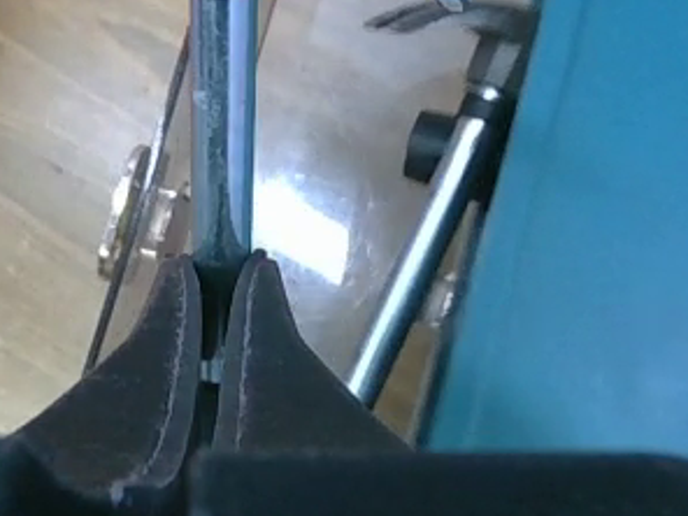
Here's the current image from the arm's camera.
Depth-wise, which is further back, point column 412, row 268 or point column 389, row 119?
point column 389, row 119
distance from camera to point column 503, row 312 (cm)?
20.6cm
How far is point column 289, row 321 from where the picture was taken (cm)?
11.4cm
